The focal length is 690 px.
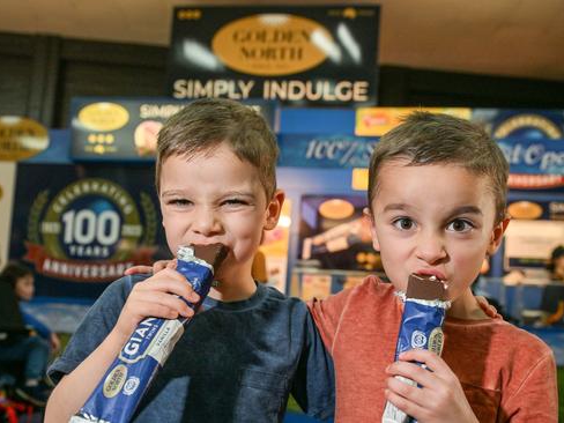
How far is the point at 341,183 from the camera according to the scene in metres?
6.18

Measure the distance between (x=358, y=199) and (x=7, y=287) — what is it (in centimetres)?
296

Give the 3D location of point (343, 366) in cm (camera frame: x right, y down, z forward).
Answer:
(11, 29, 128)

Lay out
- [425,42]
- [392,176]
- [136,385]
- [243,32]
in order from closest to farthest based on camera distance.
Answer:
1. [136,385]
2. [392,176]
3. [243,32]
4. [425,42]

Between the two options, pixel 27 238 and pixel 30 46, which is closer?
pixel 27 238

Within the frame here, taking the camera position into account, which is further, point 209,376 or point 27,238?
point 27,238

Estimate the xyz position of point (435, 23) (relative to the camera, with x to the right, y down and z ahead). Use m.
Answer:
(1.71, -2.10, 7.68)

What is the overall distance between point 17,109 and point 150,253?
423 cm

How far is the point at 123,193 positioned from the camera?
6449 mm

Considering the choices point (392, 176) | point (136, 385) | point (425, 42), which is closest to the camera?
point (136, 385)

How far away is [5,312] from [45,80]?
5.87 m

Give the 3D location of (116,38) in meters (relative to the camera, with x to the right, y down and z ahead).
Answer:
(-2.18, -2.28, 9.24)

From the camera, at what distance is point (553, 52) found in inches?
328

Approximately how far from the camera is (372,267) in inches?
233

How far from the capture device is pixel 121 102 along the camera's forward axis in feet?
19.9

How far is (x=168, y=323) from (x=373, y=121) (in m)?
4.77

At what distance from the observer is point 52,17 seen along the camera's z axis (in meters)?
8.58

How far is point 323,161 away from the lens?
18.2ft

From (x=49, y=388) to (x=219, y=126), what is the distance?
543 centimetres

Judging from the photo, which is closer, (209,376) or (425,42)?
(209,376)

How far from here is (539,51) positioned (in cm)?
835

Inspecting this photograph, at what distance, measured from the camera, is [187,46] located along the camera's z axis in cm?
633

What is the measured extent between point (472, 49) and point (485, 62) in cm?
58
